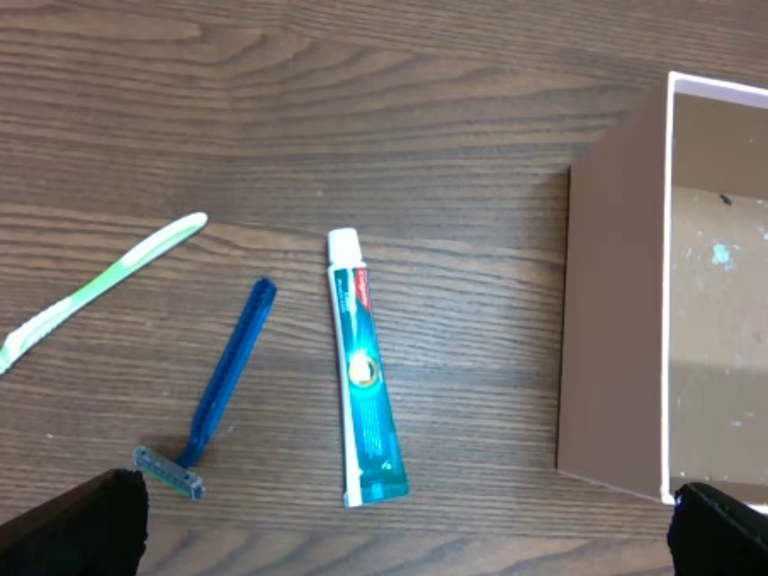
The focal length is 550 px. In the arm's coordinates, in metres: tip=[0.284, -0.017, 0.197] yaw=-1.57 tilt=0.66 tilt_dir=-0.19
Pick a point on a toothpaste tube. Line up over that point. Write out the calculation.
Toothpaste tube: at (362, 391)
Where the gripper would land: (346, 443)
Offset right in the picture ≈ 0.007 m
Offset up in the picture ≈ 0.026 m
Picture right, in the arm's axes = (cos(yaw), sin(yaw)) = (cos(-1.57), sin(-1.57)) = (0.001, -1.000)
Picture up, in the arm's axes = (-sin(yaw), cos(yaw)) = (1.000, 0.001)
Move = offset right · picture right + offset up · picture up = 0.007 · (0.001, -1.000) + 0.026 · (1.000, 0.001) = (0.026, -0.007) m
New position = tip + move = (0.284, -0.017) + (0.026, -0.007) = (0.310, -0.024) m
Length of the move = √(0.026² + (-0.007)²) = 0.027 m
Lined up before moving (within 0.02 m)? 0.027 ≥ 0.02, so no
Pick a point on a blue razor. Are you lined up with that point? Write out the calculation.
Blue razor: at (221, 389)
Where the gripper would land: (346, 443)
Offset right in the picture ≈ -0.065 m
Offset up in the picture ≈ 0.025 m
Picture right, in the arm's axes = (cos(yaw), sin(yaw)) = (cos(-1.57), sin(-1.57)) = (0.001, -1.000)
Picture up, in the arm's axes = (-sin(yaw), cos(yaw)) = (1.000, 0.001)
Move = offset right · picture right + offset up · picture up = -0.065 · (0.001, -1.000) + 0.025 · (1.000, 0.001) = (0.025, 0.065) m
New position = tip + move = (0.284, -0.017) + (0.025, 0.065) = (0.309, 0.048) m
Length of the move = √(0.025² + 0.065²) = 0.070 m
Lined up (within 0.02 m)? 0.070 ≥ 0.02, so no
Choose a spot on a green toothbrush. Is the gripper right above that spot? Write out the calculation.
Green toothbrush: at (33, 332)
Where the gripper would land: (346, 443)
Offset right in the picture ≈ -0.160 m
Offset up in the picture ≈ 0.052 m
Picture right, in the arm's axes = (cos(yaw), sin(yaw)) = (cos(-1.57), sin(-1.57)) = (0.001, -1.000)
Picture up, in the arm's axes = (-sin(yaw), cos(yaw)) = (1.000, 0.001)
Move = offset right · picture right + offset up · picture up = -0.160 · (0.001, -1.000) + 0.052 · (1.000, 0.001) = (0.052, 0.160) m
New position = tip + move = (0.284, -0.017) + (0.052, 0.160) = (0.336, 0.143) m
Length of the move = √(0.052² + 0.160²) = 0.168 m
Lined up (within 0.02 m)? 0.168 ≥ 0.02, so no
